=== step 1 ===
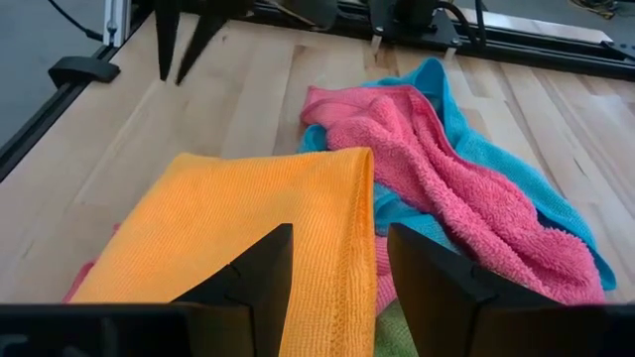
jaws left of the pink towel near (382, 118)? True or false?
True

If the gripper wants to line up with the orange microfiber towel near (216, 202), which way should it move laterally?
Left

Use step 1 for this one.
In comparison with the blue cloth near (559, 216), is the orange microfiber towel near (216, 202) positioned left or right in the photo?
Left

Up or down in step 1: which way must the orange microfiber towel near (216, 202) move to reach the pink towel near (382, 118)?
Up

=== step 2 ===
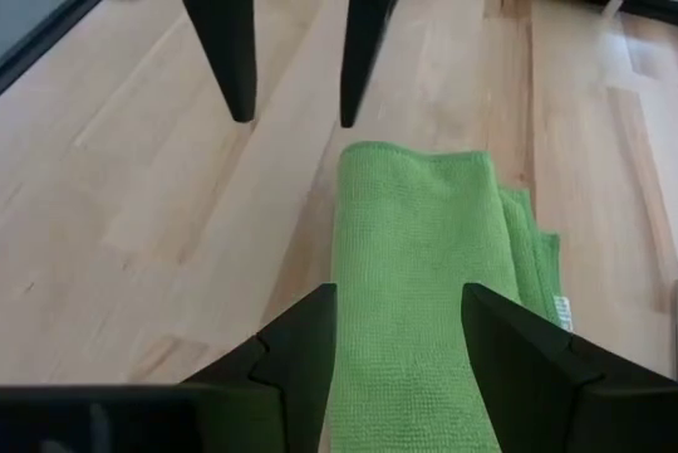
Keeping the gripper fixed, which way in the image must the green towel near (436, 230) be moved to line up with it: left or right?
Left

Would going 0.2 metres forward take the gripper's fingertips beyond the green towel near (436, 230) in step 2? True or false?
True

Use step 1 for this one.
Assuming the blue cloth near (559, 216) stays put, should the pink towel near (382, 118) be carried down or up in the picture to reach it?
Down

